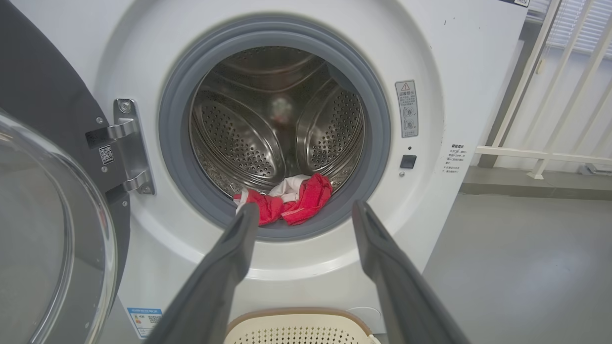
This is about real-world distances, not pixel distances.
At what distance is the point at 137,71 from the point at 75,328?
0.276 metres

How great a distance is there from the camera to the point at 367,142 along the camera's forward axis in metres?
0.369

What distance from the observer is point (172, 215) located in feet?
1.228

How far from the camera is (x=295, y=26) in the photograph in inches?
10.60

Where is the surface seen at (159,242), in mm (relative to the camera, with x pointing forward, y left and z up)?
(374, 231, -112)

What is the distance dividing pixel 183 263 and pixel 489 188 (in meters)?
1.480

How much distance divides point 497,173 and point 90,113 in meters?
1.760

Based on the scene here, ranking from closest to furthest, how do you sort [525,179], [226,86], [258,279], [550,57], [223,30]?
[223,30], [258,279], [226,86], [550,57], [525,179]

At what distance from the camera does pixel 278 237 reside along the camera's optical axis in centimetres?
41.5

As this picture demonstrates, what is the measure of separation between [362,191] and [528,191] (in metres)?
1.418

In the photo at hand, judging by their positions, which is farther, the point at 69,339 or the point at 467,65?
the point at 467,65

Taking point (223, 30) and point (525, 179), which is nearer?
point (223, 30)

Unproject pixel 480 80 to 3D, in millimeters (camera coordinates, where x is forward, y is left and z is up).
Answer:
(302, -225, 118)

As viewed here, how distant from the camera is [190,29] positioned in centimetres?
26.3

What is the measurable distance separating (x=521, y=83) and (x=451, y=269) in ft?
3.350

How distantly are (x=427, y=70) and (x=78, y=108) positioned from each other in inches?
15.48

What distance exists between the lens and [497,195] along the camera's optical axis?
4.064 ft

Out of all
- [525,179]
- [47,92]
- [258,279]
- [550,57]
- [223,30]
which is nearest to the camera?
[47,92]

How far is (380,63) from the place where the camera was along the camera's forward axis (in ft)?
0.978

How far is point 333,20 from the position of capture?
27.0 cm

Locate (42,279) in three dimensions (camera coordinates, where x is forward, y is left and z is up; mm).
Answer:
(213, 252, -103)

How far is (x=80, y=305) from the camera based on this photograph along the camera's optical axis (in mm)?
220

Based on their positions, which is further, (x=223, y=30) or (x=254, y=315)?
(x=254, y=315)
